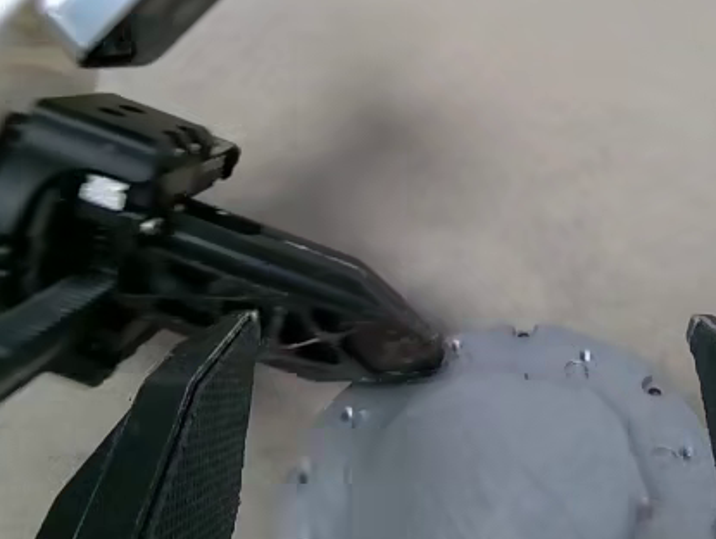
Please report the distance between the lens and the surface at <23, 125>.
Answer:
5.5 in.
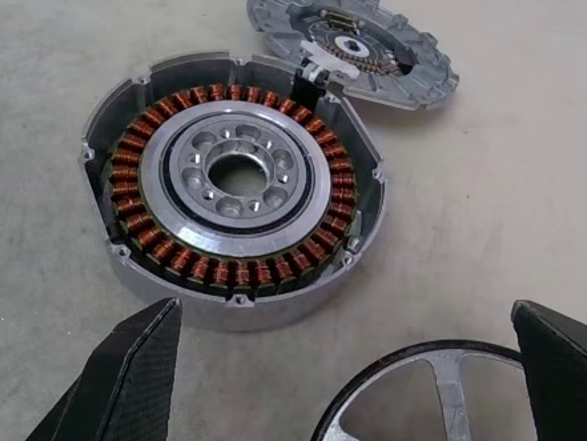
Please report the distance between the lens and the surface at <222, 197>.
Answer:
5.3 in.
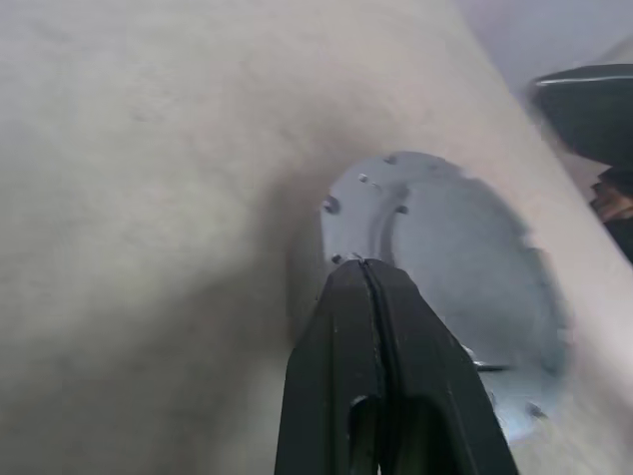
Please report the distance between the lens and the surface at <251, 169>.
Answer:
5.9 in.
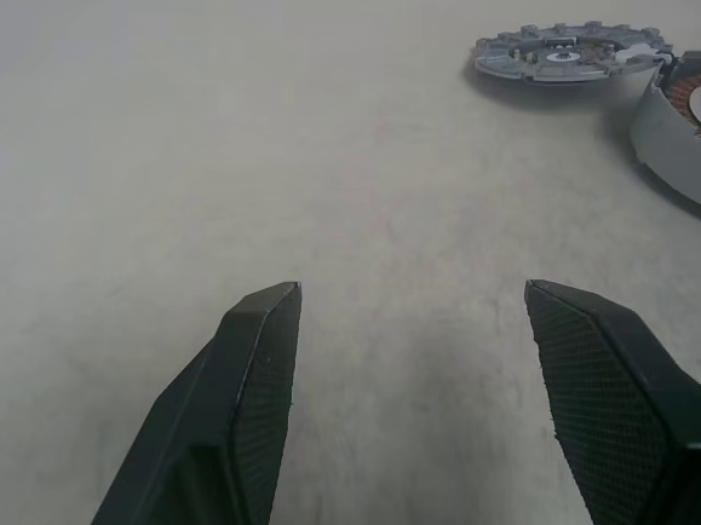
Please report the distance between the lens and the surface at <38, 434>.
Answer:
4.4 in.
